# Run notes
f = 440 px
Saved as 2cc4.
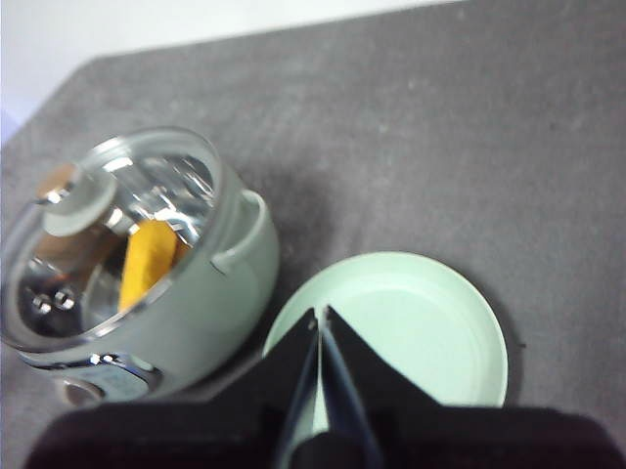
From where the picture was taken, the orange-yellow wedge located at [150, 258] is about 431 millimetres away.
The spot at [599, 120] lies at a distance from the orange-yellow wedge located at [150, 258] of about 465 millimetres.
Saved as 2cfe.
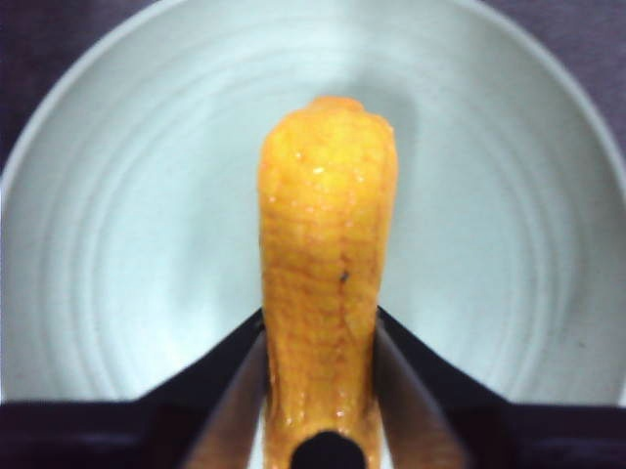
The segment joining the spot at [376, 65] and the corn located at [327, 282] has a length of 79 millimetres.
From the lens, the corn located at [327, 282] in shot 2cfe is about 107 millimetres away.
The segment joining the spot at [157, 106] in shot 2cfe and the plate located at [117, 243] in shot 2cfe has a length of 48 millimetres.
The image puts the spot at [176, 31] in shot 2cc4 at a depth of 884 millimetres.
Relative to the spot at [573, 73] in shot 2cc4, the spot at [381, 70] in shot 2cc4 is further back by 127 millimetres.
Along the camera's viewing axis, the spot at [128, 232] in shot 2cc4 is 475 millimetres out.
